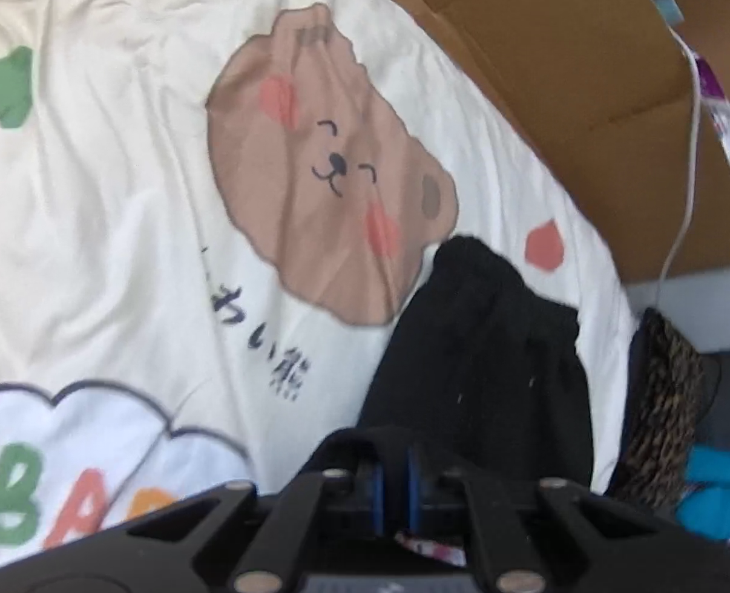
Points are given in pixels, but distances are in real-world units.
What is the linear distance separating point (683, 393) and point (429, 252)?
40.6 cm

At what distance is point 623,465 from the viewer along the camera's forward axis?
16.72 inches

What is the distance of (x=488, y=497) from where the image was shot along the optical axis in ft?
0.284

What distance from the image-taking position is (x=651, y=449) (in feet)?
1.344

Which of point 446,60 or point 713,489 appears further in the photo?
point 713,489

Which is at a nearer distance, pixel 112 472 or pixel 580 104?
pixel 112 472

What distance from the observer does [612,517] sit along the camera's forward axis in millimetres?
73

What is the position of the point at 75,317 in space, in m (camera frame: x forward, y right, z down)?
(0.165, -0.125, 0.006)

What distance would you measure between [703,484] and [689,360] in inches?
8.51

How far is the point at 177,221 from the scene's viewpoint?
0.202 metres

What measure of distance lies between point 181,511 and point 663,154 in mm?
536

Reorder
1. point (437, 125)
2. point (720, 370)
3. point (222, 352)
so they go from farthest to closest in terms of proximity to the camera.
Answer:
point (720, 370), point (437, 125), point (222, 352)

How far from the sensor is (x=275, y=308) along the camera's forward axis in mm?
228

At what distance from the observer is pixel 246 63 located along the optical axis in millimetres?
239

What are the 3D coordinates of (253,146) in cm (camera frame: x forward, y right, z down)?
(23.4, -6.2, -8.4)

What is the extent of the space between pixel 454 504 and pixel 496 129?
39.6 centimetres

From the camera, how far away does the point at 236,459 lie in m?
0.197

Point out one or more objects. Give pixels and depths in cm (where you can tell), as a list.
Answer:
- white cable (694,119)
- leopard-print cloth (667,393): 43.0 cm
